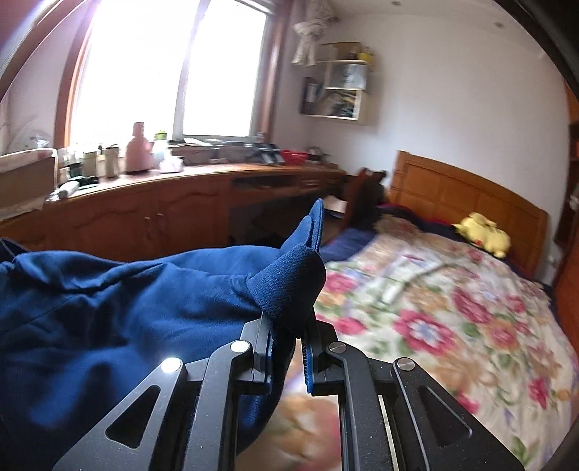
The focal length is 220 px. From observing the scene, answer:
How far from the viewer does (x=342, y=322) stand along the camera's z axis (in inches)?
18.72

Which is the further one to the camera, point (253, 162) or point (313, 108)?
point (313, 108)

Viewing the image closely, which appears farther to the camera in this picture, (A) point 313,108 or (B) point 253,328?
(A) point 313,108

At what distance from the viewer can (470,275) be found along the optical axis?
806 millimetres

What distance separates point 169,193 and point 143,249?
242 millimetres

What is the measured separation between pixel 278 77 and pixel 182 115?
2.635 feet

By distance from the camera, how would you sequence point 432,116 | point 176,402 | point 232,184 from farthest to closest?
point 432,116, point 232,184, point 176,402

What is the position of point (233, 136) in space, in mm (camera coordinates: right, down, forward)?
(-368, -765, 1383)

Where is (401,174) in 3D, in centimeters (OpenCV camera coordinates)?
(86.6, -55.1, 146.0)

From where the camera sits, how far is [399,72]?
48.92 inches

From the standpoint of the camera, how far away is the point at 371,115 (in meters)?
1.53

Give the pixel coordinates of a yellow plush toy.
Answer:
(483, 236)

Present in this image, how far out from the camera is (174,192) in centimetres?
76.6

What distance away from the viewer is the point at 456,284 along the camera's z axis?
709 mm

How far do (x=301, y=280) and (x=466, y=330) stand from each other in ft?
2.21

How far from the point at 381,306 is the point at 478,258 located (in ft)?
3.16

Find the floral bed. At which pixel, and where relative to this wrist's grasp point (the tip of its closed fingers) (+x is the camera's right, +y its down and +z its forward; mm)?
(452, 319), offset (495, 179, 376)

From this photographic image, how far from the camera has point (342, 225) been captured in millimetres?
1082

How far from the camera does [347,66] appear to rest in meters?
1.33
